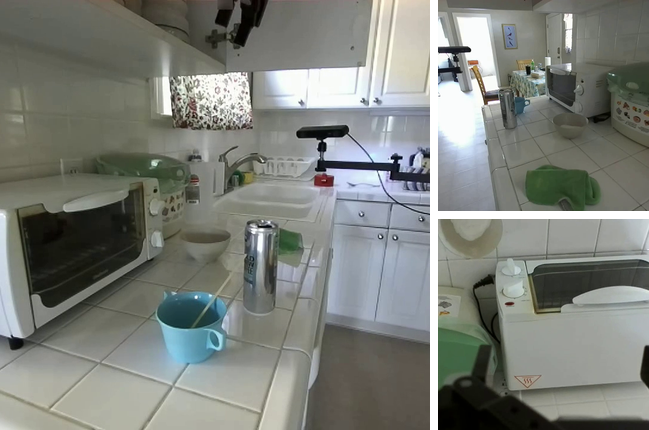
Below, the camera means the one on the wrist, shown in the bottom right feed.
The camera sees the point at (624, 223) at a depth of 0.60 metres.
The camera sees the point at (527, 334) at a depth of 0.50 metres.
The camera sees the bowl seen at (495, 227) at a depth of 0.52 metres.
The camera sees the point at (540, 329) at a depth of 0.49 metres.
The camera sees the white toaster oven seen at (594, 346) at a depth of 0.55 metres.
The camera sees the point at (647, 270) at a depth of 0.59 metres.
